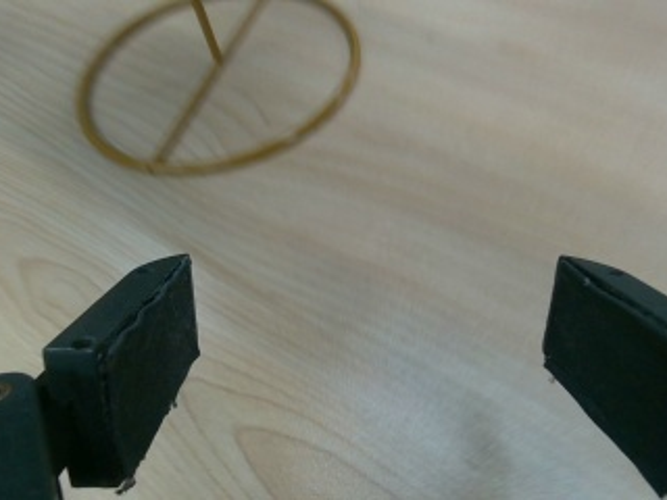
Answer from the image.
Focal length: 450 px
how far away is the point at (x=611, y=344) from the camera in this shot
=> Approximately 8.0 centimeters
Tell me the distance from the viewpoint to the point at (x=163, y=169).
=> Approximately 21.3 centimeters
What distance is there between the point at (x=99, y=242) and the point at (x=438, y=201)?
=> Approximately 14.7 centimeters
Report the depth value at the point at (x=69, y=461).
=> Approximately 6.6 centimeters
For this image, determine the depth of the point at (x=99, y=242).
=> Approximately 19.7 centimeters
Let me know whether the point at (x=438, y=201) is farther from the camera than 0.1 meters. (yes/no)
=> Yes
